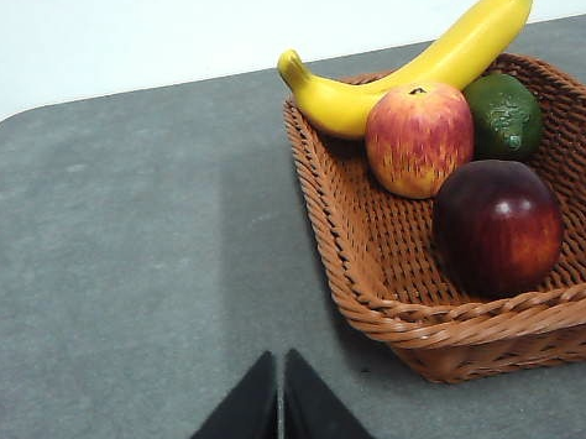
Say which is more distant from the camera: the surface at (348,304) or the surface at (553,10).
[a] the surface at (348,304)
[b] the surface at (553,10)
b
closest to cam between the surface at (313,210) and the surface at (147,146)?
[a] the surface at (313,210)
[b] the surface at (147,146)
a
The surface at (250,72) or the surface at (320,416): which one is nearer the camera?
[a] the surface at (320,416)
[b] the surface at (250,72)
a
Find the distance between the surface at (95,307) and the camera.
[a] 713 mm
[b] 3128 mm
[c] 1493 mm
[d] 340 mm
d
